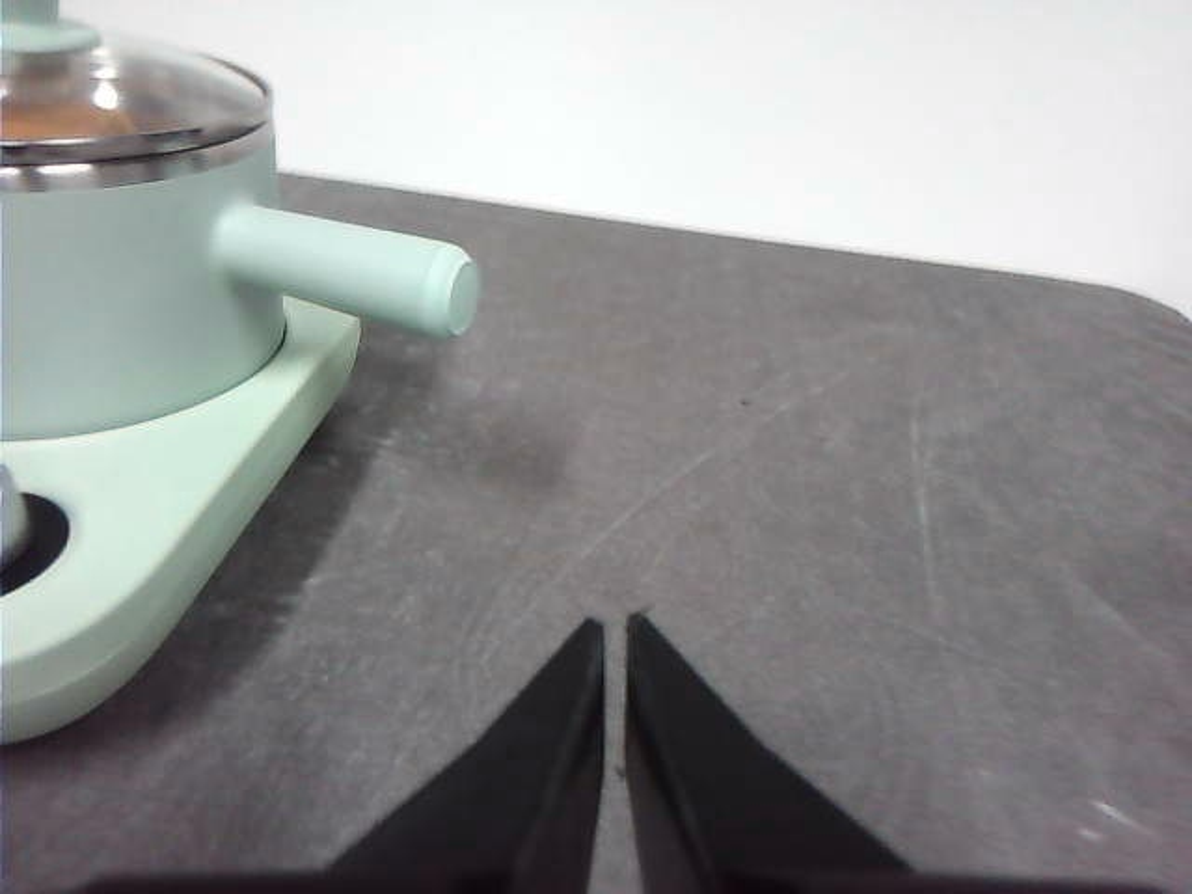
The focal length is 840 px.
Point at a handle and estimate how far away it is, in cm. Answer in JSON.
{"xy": [356, 270], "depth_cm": 26.8}
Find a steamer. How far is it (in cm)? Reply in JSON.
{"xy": [112, 282], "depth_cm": 25.6}
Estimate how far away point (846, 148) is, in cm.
67.2
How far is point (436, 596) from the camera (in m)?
0.31
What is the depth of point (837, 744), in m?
0.28
